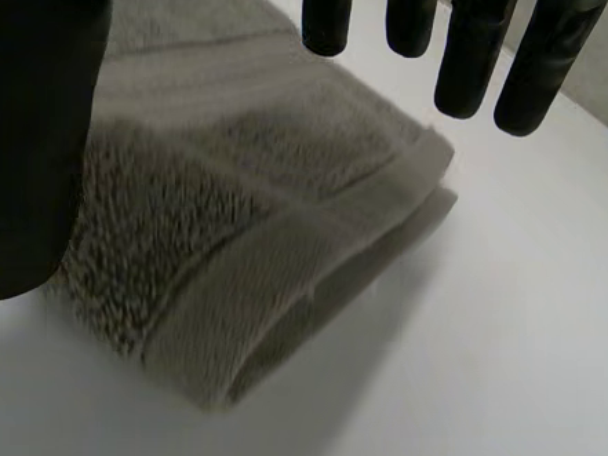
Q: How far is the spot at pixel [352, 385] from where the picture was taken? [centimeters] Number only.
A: 17.4
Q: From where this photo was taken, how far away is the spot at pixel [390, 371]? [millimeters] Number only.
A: 185
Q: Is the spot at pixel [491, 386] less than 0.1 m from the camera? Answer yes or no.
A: no
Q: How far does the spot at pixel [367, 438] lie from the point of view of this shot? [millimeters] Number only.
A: 165
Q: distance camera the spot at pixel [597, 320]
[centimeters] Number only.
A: 26.8
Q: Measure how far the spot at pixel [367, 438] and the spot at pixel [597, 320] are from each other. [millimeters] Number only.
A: 164
